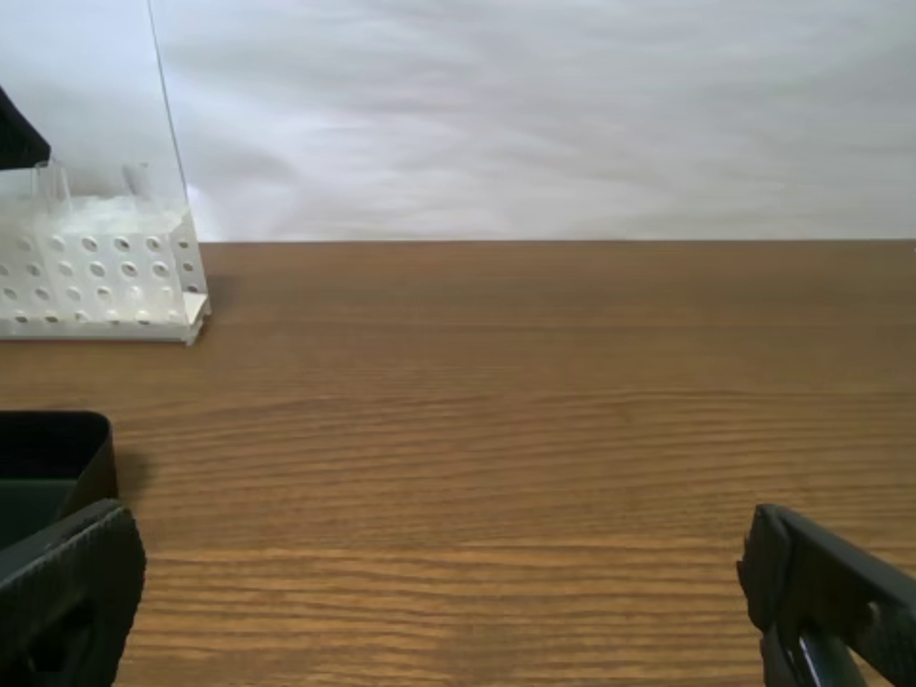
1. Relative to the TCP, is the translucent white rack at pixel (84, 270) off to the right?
Nope
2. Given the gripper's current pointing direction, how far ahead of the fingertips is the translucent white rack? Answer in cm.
It's 29.9 cm.
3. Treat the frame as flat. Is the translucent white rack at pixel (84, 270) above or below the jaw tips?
In the frame, the translucent white rack at pixel (84, 270) is above the jaw tips.
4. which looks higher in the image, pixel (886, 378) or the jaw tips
In the image, pixel (886, 378) appears higher than the jaw tips.
